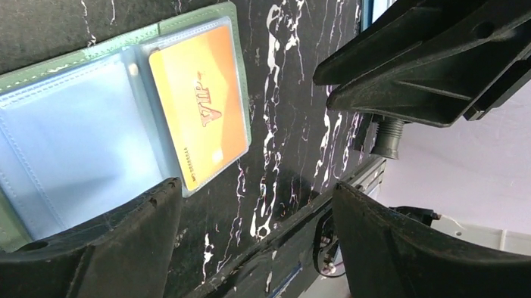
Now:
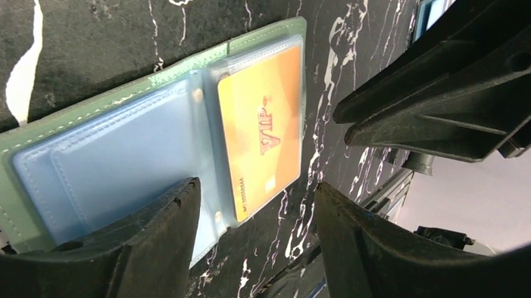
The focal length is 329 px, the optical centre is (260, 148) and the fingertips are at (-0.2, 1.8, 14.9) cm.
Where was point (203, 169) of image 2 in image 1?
[146, 137]
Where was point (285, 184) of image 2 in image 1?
[233, 157]
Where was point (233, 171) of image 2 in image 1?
[176, 140]
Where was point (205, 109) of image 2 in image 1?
[142, 82]
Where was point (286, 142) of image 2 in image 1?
[228, 116]
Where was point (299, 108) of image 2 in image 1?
[237, 85]
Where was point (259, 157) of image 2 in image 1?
[201, 128]
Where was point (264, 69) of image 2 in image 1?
[194, 46]
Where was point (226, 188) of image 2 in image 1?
[172, 157]
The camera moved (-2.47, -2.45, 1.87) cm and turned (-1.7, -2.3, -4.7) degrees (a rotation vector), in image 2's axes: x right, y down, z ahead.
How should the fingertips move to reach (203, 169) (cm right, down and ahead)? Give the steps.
In image 1: (146, 137)
Lens distortion: small
Corrected for the turn = (146, 137) rotated by (1.7, 2.3, 4.7) degrees = (162, 119)
Disparity in y = 119 - 169 = -50 px
Pixels from centre = 119 - 148 = -29 px
Depth = (focal length · move down - pixels from centre · move ahead) / disparity = (329 · (-2.45) - (-29) · 1.87) / (-50) = (-806.05 - (-54.23)) / (-50) = -751.82 / (-50) = 15.0 cm
Right of the camera = (x - centre x) · depth / focal length = (203 - 260) · 15.0 / 329 = -2.6 cm
Down from the camera = (y - centre y) · depth / focal length = (169 - 148) · 15.0 / 329 = 1.0 cm
From the fingertips = (right, down, depth) - fingertips = (-2.6, 1.0, 15.0) - (-0.2, 1.8, 14.9) = (-2.4, -0.8, 0.1) cm
Between the fingers? maybe
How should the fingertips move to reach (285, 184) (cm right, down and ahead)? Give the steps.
In image 1: (233, 157)
Lens distortion: small
Corrected for the turn = (233, 157) rotated by (1.7, 2.3, 4.7) degrees = (246, 146)
Disparity in x = 246 - 285 = -39 px
Pixels from centre = 246 - 260 = -14 px
Depth = (focal length · move right - pixels from centre · move ahead) / disparity = (329 · (-2.47) - (-14) · 1.87) / (-39) = (-812.63 - (-26.18)) / (-39) = -786.45 / (-39) = 20.2 cm
Right of the camera = (x - centre x) · depth / focal length = (285 - 260) · 20.2 / 329 = 1.5 cm
Down from the camera = (y - centre y) · depth / focal length = (184 - 148) · 20.2 / 329 = 2.2 cm
From the fingertips = (right, down, depth) - fingertips = (1.5, 2.2, 20.2) - (-0.2, 1.8, 14.9) = (1.7, 0.4, 5.3) cm
Between the fingers? no
